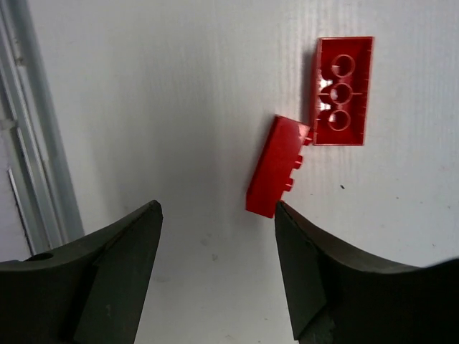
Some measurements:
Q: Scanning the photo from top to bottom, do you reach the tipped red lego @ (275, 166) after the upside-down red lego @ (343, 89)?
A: Yes.
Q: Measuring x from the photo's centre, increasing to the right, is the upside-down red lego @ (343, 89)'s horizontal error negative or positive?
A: Positive.
